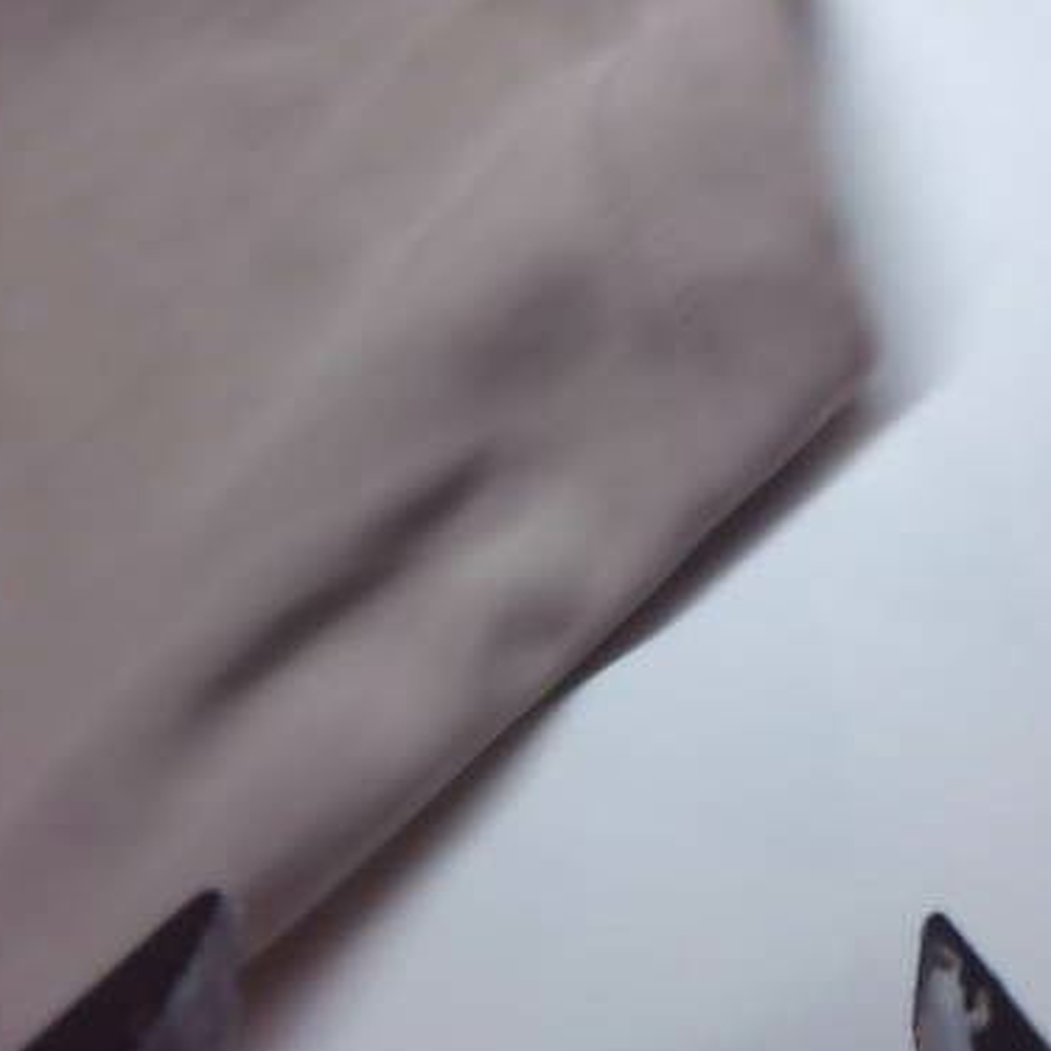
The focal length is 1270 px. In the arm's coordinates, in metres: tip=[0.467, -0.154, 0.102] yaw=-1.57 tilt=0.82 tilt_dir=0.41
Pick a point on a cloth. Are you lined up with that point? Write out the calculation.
Cloth: at (287, 390)
Going straight down, the gripper lands at: (825, 843)
Gap right in the image ≈ -0.080 m
Gap up in the image ≈ 0.059 m
Image right, in the arm's axes = (cos(yaw), sin(yaw)) = (cos(-1.57), sin(-1.57)) = (0.001, -1.000)
Image up, in the arm's axes = (-sin(yaw), cos(yaw)) = (1.000, 0.001)
Move = gap right · image right + gap up · image up = -0.080 · (0.001, -1.000) + 0.059 · (1.000, 0.001) = (0.059, 0.080) m
Target = tip + move = (0.467, -0.154) + (0.059, 0.080) = (0.526, -0.074) m
Distance to move = √(0.059² + 0.080²) = 0.099 m
Lined up (within 0.02 m)? 0.099 ≥ 0.02, so no
